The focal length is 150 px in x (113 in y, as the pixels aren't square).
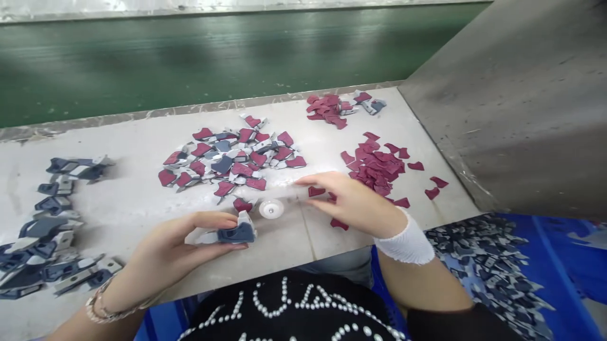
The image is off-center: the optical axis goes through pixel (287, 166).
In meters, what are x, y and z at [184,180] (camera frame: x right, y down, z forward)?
(-0.169, 0.031, 0.243)

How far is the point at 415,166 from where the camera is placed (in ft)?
1.01

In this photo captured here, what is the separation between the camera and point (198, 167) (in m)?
0.27

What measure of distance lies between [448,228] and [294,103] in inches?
25.83

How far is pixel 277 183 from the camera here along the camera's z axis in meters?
0.28

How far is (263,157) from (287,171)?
0.06 m

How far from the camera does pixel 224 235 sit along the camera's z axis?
0.16 meters

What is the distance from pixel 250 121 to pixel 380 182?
0.30m

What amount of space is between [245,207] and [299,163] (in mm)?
138

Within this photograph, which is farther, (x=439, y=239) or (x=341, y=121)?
(x=439, y=239)

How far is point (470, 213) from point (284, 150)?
1.330 ft

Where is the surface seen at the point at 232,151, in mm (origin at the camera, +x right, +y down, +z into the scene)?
(-88, -31, 239)

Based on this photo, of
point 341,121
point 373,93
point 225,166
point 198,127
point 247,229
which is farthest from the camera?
point 373,93

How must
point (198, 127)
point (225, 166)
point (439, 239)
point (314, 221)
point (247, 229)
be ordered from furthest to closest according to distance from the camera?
point (439, 239) > point (198, 127) > point (314, 221) > point (225, 166) > point (247, 229)

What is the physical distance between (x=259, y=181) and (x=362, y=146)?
22.7 cm

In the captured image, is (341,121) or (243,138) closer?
(243,138)

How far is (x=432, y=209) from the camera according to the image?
11.39 inches

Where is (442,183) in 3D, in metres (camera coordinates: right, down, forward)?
(0.320, 0.047, 0.306)

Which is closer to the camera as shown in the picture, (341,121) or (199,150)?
(199,150)

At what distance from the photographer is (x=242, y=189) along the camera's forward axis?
0.894 ft

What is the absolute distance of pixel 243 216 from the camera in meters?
0.17

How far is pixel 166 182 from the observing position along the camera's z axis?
0.25m

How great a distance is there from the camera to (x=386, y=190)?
0.28m
